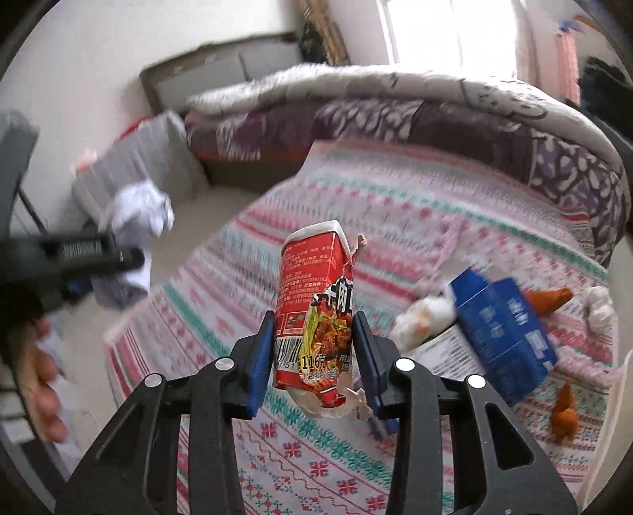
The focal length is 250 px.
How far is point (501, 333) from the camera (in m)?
0.15
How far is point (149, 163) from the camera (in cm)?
94.7
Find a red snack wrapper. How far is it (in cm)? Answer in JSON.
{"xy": [313, 317], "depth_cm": 9.8}
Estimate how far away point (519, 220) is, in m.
0.26
